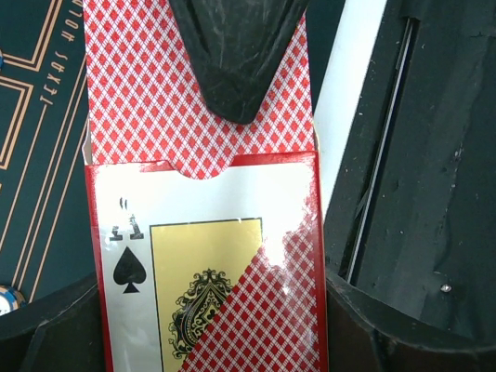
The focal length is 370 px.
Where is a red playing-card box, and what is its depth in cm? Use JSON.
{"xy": [175, 166], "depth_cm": 10.1}
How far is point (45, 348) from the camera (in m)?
0.07
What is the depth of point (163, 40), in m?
0.10
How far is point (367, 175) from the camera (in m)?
0.33
